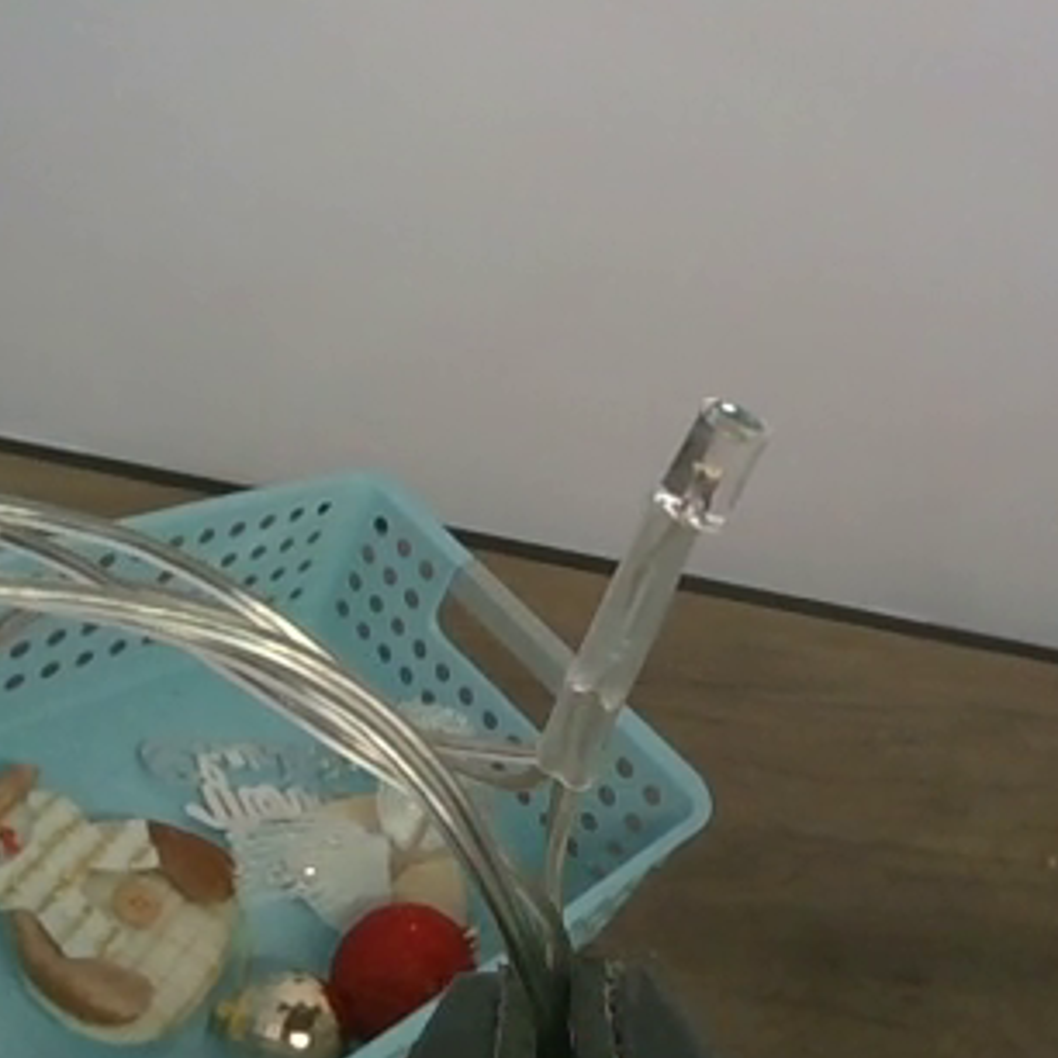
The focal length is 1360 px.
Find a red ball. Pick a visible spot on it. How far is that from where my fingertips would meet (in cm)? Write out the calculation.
Where the fingertips would meet: at (558, 1048), depth ≈ 9.5 cm
Red ball: at (402, 956), depth ≈ 43.8 cm
Forward = object depth − fingertip depth = 43.8 − 9.5 = 34.3 cm
Right of the fingertips ≈ -4.8 cm
Down from the fingertips ≈ 9.5 cm
Total distance = √(forward² + right² + down²) = √(34.3² + (-4.8)² + 9.5²) = 35.9 cm
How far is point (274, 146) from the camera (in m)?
0.59
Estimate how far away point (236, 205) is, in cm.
60.1
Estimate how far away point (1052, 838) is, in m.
0.72
